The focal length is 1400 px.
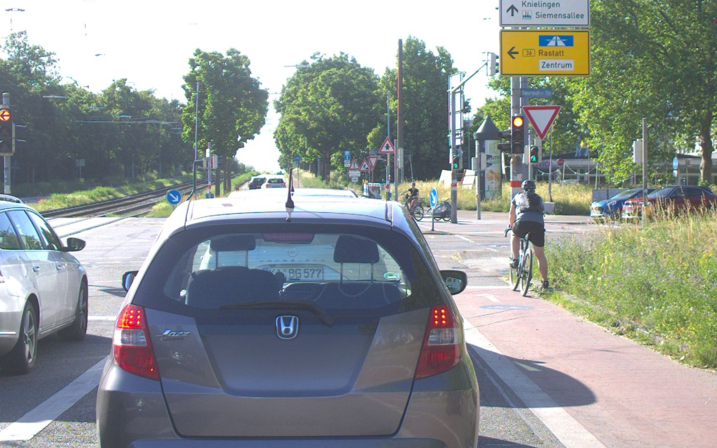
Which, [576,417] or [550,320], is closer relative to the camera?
[576,417]

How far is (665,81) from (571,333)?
61.6m

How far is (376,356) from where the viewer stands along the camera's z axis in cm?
573

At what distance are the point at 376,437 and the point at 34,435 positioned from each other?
3.75 meters

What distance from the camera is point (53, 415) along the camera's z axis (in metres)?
9.58

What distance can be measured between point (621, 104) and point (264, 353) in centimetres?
7276

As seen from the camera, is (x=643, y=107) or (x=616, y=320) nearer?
(x=616, y=320)

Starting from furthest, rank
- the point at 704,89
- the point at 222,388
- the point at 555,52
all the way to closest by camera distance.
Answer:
the point at 704,89 → the point at 555,52 → the point at 222,388

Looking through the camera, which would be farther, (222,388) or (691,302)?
(691,302)

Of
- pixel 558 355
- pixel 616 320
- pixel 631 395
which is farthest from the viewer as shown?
pixel 616 320

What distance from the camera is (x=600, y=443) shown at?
29.1 feet

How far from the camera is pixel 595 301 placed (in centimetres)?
1823

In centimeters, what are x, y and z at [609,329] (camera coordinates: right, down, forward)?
(287, 120, 1611)

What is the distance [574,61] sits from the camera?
3000 cm

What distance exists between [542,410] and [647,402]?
2.91ft

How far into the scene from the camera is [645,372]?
492 inches

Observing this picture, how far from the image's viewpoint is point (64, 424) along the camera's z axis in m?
9.26

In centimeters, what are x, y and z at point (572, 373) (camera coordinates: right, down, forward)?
(186, 129, 1223)

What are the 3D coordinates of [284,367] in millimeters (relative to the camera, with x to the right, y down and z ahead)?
(-300, 574, 5669)

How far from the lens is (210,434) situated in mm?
5716

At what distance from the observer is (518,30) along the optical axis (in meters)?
29.9

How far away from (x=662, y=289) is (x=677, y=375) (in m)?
3.73

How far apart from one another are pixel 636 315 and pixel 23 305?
742 cm
